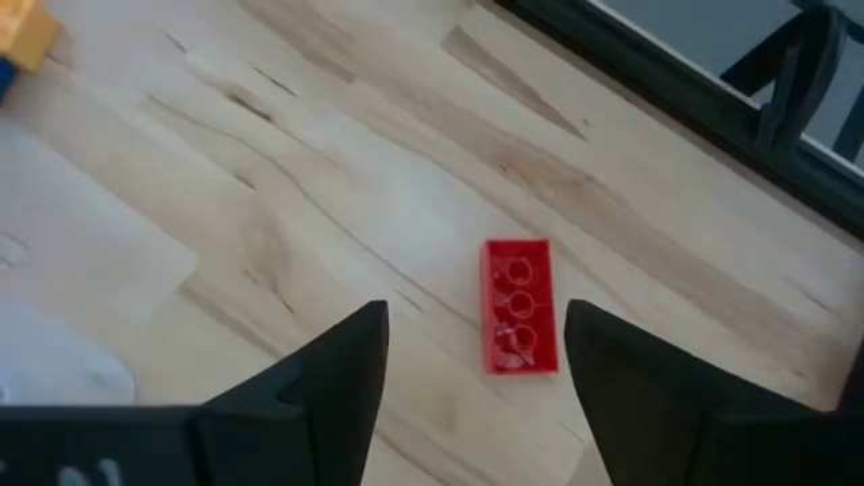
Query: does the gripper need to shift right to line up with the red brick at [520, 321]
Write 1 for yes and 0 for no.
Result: 1
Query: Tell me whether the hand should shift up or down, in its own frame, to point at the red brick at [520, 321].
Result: down
